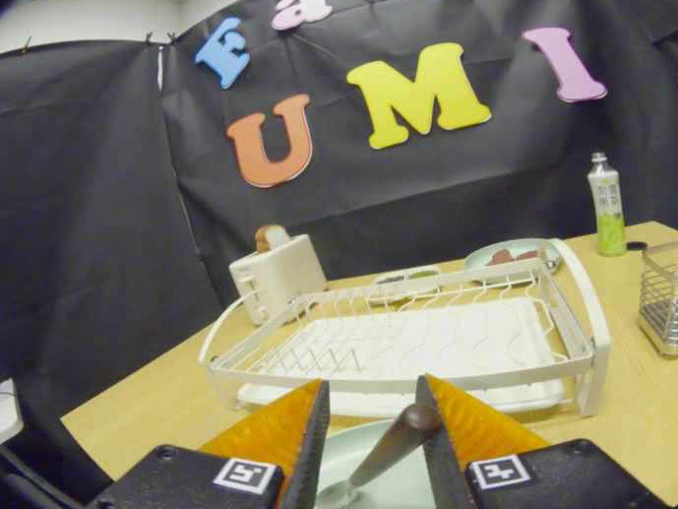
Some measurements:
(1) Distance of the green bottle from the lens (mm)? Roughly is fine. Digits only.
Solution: 414
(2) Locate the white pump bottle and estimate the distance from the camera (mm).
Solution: Not in the image
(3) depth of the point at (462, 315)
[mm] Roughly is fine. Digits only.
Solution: 427
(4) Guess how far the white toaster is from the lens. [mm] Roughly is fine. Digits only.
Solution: 612
